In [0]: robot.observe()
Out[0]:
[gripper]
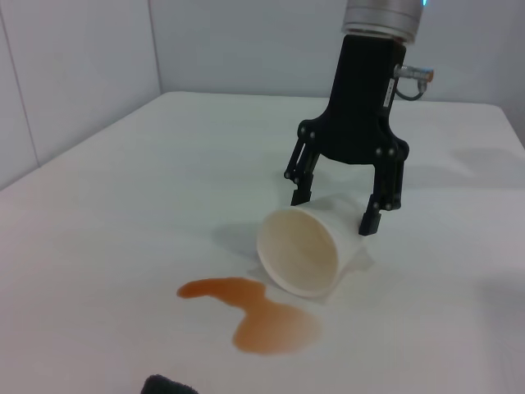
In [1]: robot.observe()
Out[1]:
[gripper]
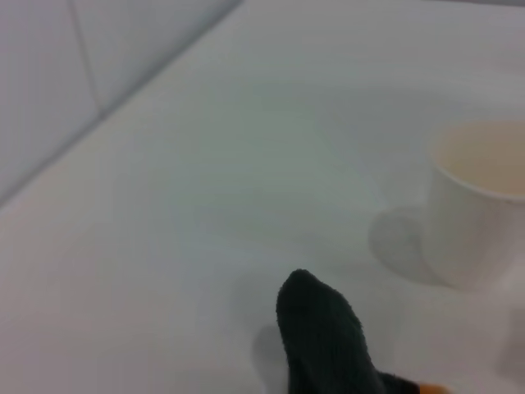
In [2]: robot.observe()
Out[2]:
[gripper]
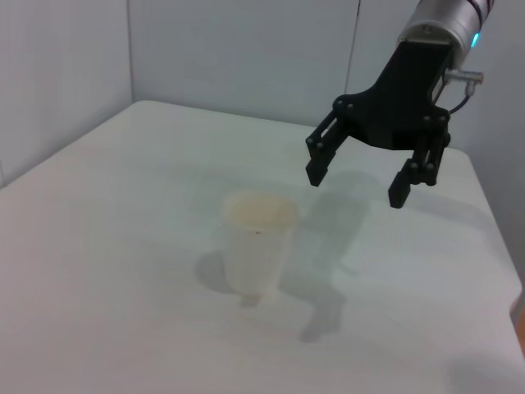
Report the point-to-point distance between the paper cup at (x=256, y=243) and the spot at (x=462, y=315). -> about 21.4 centimeters
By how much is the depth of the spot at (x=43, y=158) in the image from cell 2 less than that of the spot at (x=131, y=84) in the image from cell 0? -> 16.8 centimeters
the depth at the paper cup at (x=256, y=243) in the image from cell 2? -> about 42.7 centimeters
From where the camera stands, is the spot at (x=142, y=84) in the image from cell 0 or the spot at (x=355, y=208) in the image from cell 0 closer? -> the spot at (x=355, y=208) in the image from cell 0
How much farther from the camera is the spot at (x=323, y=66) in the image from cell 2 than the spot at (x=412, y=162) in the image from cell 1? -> 44.3 centimeters
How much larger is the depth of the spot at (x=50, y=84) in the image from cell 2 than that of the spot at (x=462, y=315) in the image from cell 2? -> about 19.2 centimeters
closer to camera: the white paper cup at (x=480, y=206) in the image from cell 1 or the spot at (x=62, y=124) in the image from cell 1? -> the white paper cup at (x=480, y=206) in the image from cell 1
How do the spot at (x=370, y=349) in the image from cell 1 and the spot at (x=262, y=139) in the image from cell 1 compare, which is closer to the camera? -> the spot at (x=370, y=349) in the image from cell 1
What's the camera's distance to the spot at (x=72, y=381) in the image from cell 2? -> about 36.5 centimeters
